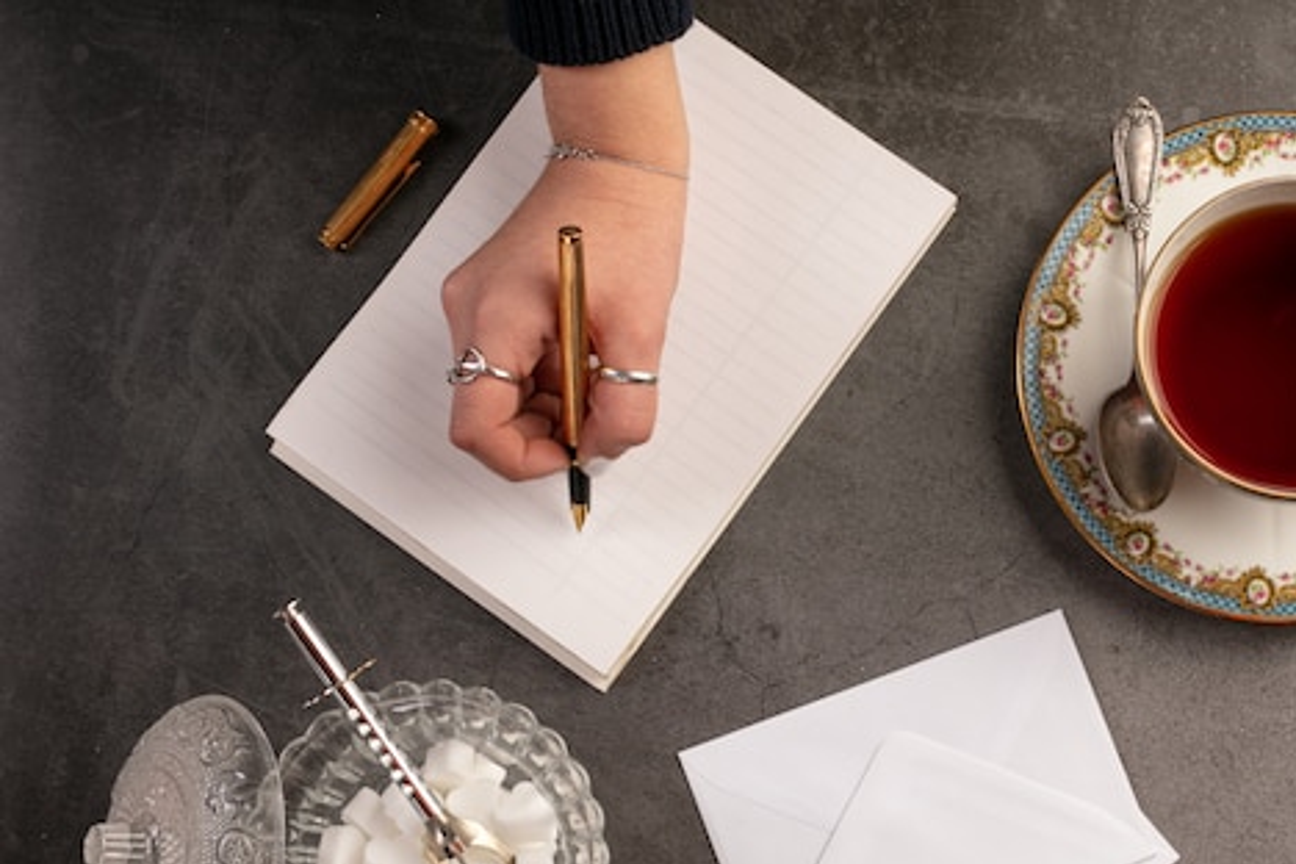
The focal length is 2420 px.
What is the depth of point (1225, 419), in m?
0.775
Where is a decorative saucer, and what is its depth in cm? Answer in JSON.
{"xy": [1211, 513], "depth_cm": 79.6}
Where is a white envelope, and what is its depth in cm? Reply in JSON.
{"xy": [920, 851], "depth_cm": 82.2}
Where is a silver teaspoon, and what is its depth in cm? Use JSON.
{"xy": [1125, 402], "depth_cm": 79.0}
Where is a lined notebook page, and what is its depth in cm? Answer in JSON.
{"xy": [718, 364], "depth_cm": 82.1}
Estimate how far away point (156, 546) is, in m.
0.839
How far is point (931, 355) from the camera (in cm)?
83.2
